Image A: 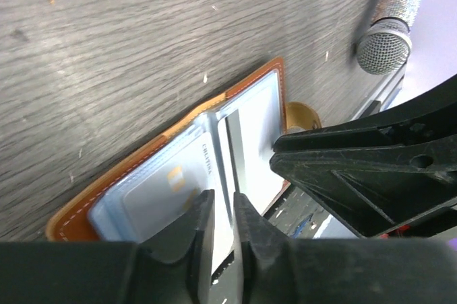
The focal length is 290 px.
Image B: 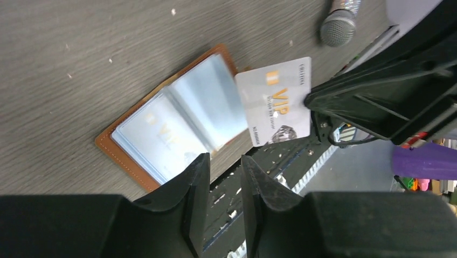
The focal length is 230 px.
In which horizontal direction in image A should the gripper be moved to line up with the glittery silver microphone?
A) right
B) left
A) right
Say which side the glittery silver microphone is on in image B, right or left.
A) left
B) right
B) right
